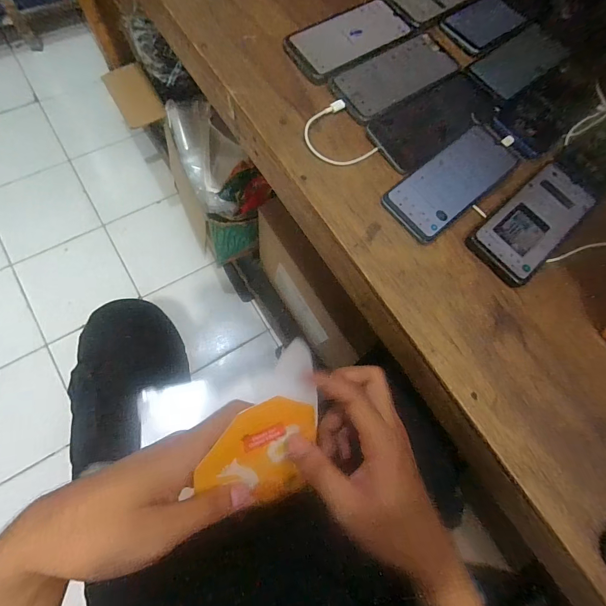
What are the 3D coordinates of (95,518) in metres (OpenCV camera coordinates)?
(-0.115, 0.120, 0.193)

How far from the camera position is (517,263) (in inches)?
15.01

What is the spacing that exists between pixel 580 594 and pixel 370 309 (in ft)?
1.08

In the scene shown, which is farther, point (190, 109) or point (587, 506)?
point (190, 109)

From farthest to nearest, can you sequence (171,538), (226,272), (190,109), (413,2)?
1. (226,272)
2. (190,109)
3. (413,2)
4. (171,538)

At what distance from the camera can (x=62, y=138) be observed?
1.26 metres

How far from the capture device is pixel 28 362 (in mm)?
1031

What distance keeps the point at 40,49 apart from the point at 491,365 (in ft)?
6.17

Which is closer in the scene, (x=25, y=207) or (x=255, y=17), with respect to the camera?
(x=255, y=17)

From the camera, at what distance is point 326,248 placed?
414 millimetres

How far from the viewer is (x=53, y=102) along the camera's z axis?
51.24 inches

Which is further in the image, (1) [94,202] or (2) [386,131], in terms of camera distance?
(1) [94,202]

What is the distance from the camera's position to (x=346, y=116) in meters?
0.43

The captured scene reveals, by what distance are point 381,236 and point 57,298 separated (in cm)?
110.9

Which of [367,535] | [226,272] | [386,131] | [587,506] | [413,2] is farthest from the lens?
[226,272]

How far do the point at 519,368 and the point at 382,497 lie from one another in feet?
0.70

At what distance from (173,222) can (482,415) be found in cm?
114.6

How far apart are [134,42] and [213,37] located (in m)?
0.63

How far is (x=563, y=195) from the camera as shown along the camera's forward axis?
0.41m

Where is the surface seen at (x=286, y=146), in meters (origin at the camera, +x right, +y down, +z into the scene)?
(-0.019, -0.184, 0.410)

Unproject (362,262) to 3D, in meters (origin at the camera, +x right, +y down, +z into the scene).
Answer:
(0.064, -0.044, 0.376)

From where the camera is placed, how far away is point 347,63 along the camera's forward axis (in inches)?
17.49

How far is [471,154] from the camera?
1.344ft
